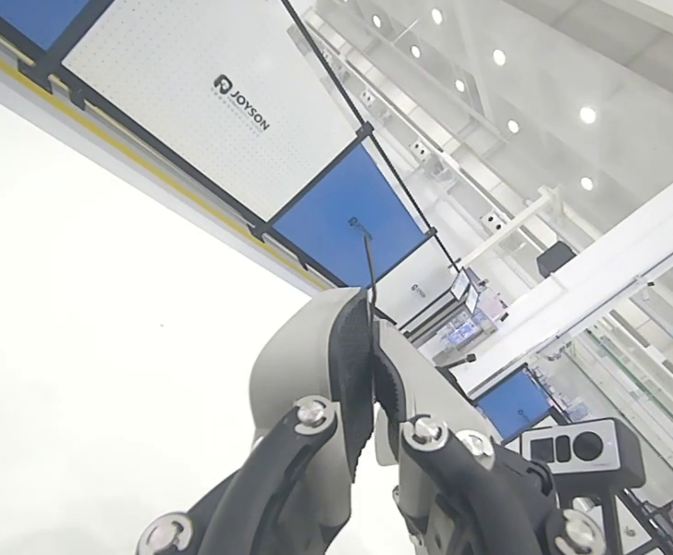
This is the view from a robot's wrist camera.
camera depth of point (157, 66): 2.02 metres.
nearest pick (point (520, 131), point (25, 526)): Point (25, 526).
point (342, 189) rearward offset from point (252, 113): 0.70 metres.
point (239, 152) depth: 2.52 metres.
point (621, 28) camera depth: 3.75 metres.
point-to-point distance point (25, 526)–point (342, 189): 2.98 metres.
